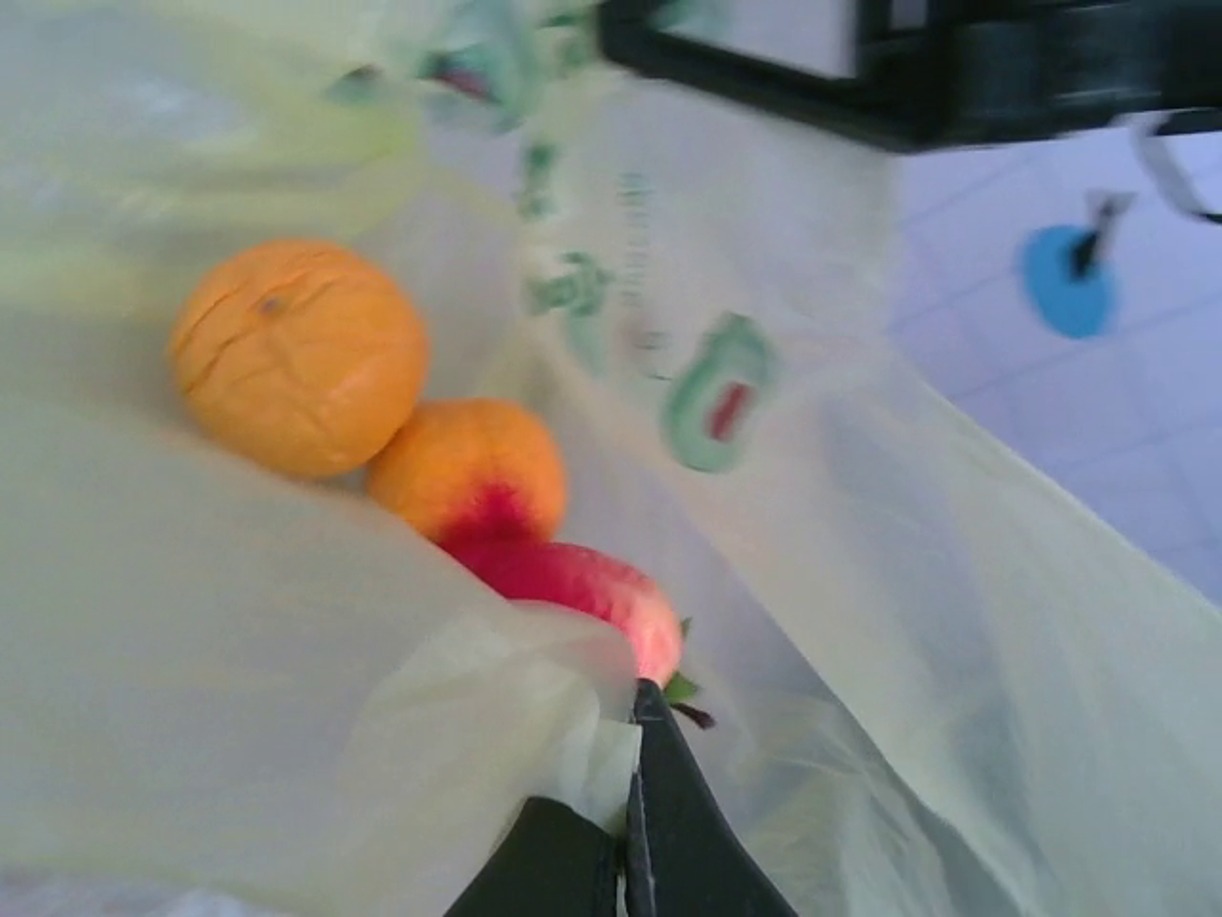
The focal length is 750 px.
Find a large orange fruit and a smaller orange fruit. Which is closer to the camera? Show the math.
Large orange fruit: at (298, 344), depth ≈ 20.2 cm
Smaller orange fruit: at (472, 469), depth ≈ 23.0 cm
Comparison: 20.2 < 23.0
Closer: large orange fruit
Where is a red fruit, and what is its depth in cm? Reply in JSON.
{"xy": [537, 564], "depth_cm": 21.2}
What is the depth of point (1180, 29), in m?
0.136
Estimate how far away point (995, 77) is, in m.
0.137
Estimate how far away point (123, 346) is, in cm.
22.5
